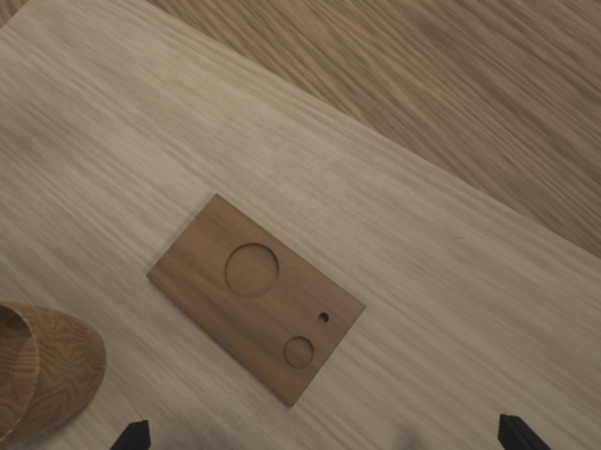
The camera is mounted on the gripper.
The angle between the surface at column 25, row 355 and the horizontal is 0°.
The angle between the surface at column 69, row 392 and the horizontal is 86°.
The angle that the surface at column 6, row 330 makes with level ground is 81°.
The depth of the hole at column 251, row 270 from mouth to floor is 0.5cm.
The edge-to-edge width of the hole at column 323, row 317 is 0.5cm.
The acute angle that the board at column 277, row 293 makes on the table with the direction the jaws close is 39°.
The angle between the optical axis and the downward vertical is 18°.
